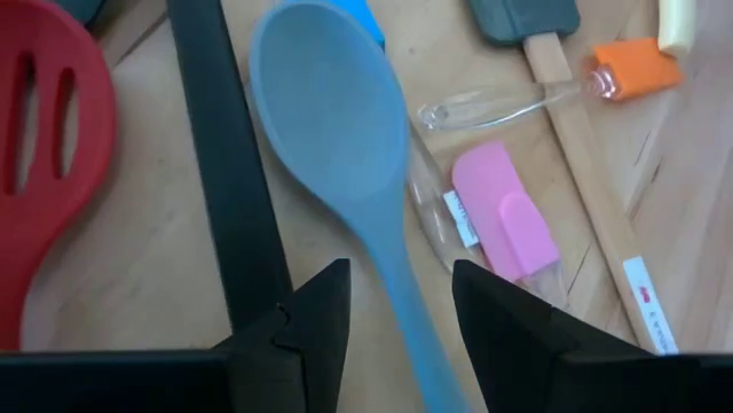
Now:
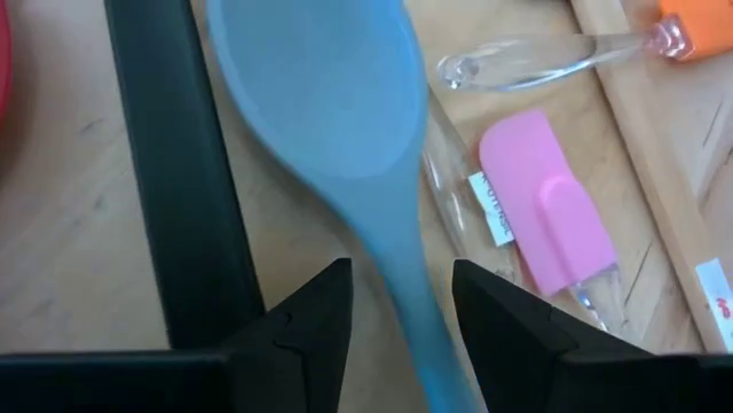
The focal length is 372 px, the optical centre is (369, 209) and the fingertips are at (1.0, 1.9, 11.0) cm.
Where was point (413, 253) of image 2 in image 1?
[400, 253]
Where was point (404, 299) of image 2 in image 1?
[396, 292]
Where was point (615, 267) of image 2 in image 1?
[559, 264]
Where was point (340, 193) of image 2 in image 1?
[345, 207]
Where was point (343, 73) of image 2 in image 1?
[348, 123]
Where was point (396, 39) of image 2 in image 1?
[386, 97]
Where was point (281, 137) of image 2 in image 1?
[301, 164]
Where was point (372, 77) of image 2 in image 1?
[369, 125]
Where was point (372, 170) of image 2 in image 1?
[370, 191]
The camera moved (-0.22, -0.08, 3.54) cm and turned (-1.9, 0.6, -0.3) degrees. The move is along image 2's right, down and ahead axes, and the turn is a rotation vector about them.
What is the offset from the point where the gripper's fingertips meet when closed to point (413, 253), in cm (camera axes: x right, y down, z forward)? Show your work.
Same point in image 1: (400, 253)
Lens distortion: small
Corrected for the turn = (400, 253) rotated by (1.9, -0.6, 0.3) degrees = (396, 241)
Parallax in x = 396 - 413 = -17 px
Pixels from centre = 396 - 369 = 27 px
Depth = (focal length × move right - pixels from centre × move ahead) / parallax = (372 × (-0.22) - 27 × 3.54) / (-17) = (-81.84 - 95.58) / (-17) = -177.42 / (-17) = 10.4 cm
Right of the camera = (x - centre x) × depth / focal length = (413 - 369) × 10.4 / 372 = 1.2 cm
Down from the camera = (y - centre y) × depth / focal length = (253 - 209) × 10.4 / 372 = 1.2 cm
From the fingertips = (right, down, depth) - fingertips = (1.2, 1.2, 10.4) - (1.0, 1.9, 11.0) = (0.2, -0.7, -0.6) cm
Is that point where the fingertips would close? yes
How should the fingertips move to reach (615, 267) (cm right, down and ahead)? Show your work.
Same point in image 1: (559, 264)
Lens distortion: small
Corrected for the turn = (559, 264) rotated by (1.9, -0.6, 0.3) degrees = (553, 252)
Parallax in x = 553 - 615 = -62 px
Pixels from centre = 553 - 369 = 184 px
Depth = (focal length × move right - pixels from centre × move ahead) / parallax = (372 × (-0.22) - 184 × 3.54) / (-62) = (-81.84 - 651.36) / (-62) = -733.2 / (-62) = 11.8 cm
Right of the camera = (x - centre x) × depth / focal length = (615 - 369) × 11.8 / 372 = 7.8 cm
Down from the camera = (y - centre y) × depth / focal length = (267 - 209) × 11.8 / 372 = 1.8 cm
From the fingertips = (right, down, depth) - fingertips = (7.8, 1.8, 11.8) - (1.0, 1.9, 11.0) = (6.8, -0.1, 0.8) cm
Is that point where the fingertips would close? no
